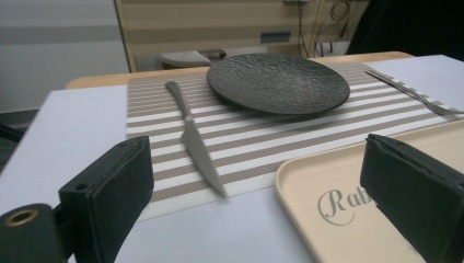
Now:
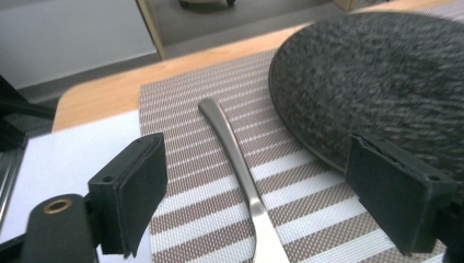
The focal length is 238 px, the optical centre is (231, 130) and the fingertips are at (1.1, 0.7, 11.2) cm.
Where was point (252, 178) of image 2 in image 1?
[190, 111]
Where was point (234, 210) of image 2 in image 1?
[176, 122]
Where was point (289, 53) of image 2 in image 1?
[220, 64]
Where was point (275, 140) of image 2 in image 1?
[208, 100]
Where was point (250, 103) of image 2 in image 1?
[197, 87]
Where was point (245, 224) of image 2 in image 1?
[181, 127]
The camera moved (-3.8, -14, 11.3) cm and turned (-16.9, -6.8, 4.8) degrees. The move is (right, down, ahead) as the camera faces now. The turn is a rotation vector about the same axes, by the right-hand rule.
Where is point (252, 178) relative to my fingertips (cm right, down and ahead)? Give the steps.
Match in image 1: (190, 111)
Lens distortion: small
With the camera's turn undone = (190, 111) rotated by (16.9, 6.8, -4.8) degrees = (212, 40)
Parallax in y = 40 − 178 = -138 px
Pixels from centre = 40 − 130 = -90 px
Depth = (focal length × move down − pixels from centre × move ahead) ÷ parallax = (238 × (-14) − (-90) × 11.3) ÷ (-138) = (-3332 − (-1017)) ÷ (-138) = -2315 ÷ (-138) = 16.8 cm
Right of the camera = (x − centre x) × depth ÷ focal length = (252 − 231) × 16.8 ÷ 238 = 1.5 cm
Down from the camera = (y − centre y) × depth ÷ focal length = (178 − 130) × 16.8 ÷ 238 = 3.4 cm
From the fingertips = (right, down, depth) − fingertips = (1.5, 3.4, 16.8) − (1.1, 0.7, 11.2) = (0.4, 2.7, 5.6) cm
Is that point where the fingertips would close? no
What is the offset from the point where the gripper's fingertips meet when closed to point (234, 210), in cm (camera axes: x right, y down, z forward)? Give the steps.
Match in image 1: (176, 122)
Lens distortion: small
With the camera's turn undone = (176, 122) rotated by (16.9, 6.8, -4.8) degrees = (200, 54)
Parallax in y = 54 − 210 = -156 px
Pixels from centre = 54 − 130 = -76 px
Depth = (focal length × move down − pixels from centre × move ahead) ÷ parallax = (238 × (-14) − (-76) × 11.3) ÷ (-156) = (-3332 − (-858.8)) ÷ (-156) = -2473.2 ÷ (-156) = 15.9 cm
Right of the camera = (x − centre x) × depth ÷ focal length = (234 − 231) × 15.9 ÷ 238 = 0.2 cm
Down from the camera = (y − centre y) × depth ÷ focal length = (210 − 130) × 15.9 ÷ 238 = 5.3 cm
From the fingertips = (right, down, depth) − fingertips = (0.2, 5.3, 15.9) − (1.1, 0.7, 11.2) = (-0.9, 4.6, 4.7) cm
Is that point where the fingertips would close? no
